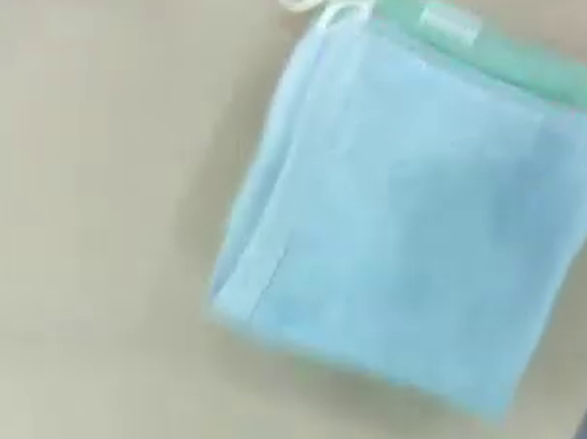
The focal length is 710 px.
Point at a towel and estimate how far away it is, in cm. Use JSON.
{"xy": [420, 201], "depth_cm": 36.5}
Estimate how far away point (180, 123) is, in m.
0.385
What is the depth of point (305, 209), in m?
0.358
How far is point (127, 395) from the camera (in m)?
0.409
